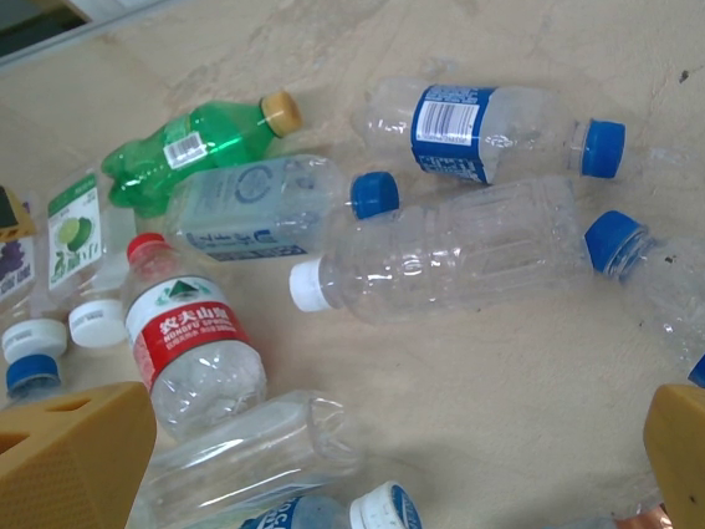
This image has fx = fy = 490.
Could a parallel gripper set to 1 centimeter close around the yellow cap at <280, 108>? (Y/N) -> N.
